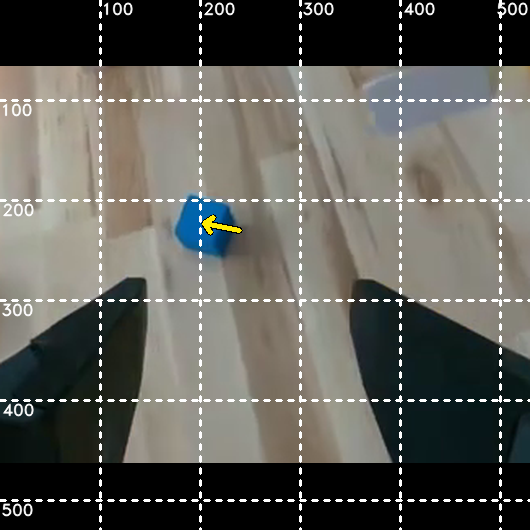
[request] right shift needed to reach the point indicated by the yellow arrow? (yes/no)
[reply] no
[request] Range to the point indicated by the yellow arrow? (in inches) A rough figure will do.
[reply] 14
